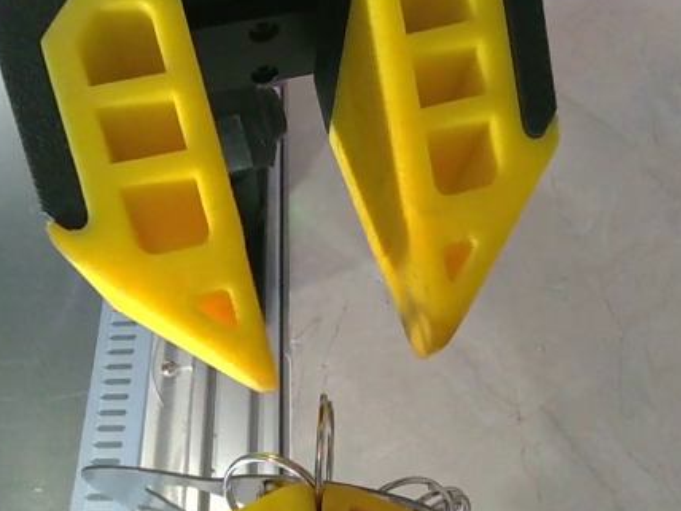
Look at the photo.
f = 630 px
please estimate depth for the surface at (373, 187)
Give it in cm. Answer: That's 11.6cm.
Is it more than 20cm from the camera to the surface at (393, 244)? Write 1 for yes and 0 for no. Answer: 0
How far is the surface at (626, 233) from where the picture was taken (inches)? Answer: 19.2in or so.
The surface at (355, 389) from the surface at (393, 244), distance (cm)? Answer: roughly 32.3cm
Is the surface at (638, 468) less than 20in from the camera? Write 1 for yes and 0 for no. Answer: 1
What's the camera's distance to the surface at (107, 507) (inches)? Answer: 14.7in from the camera.
